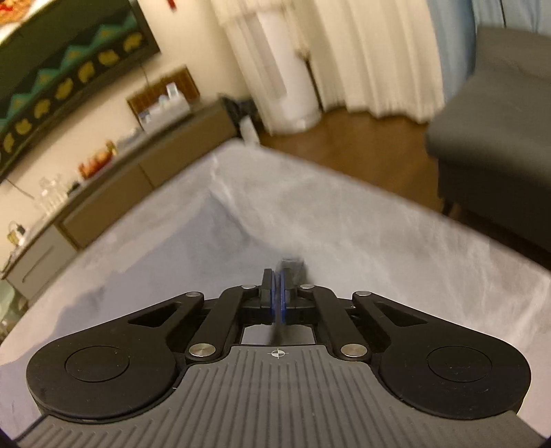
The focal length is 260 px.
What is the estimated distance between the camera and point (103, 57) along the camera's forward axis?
3.264 feet

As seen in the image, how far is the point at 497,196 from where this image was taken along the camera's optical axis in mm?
433

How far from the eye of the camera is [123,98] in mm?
1262

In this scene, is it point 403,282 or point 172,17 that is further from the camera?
point 172,17

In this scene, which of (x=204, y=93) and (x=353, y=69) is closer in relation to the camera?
(x=353, y=69)

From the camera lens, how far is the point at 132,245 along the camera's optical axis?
37.9 centimetres

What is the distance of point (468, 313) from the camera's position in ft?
0.475

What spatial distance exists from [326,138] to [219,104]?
2.080ft

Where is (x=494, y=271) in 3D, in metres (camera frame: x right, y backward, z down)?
(0.176, -0.155, 0.042)

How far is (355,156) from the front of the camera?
1.187 metres

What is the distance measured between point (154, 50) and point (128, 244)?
55.31 inches

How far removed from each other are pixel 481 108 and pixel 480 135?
0.526 feet

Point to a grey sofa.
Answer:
(499,114)

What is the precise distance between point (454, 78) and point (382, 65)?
1.369 feet

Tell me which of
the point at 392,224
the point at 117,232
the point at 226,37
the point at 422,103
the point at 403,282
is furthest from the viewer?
the point at 226,37

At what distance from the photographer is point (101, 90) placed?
110.7cm

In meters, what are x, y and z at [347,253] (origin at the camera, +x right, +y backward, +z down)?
(0.061, -0.229, 0.029)

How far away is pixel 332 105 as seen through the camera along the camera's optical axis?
1.662 meters
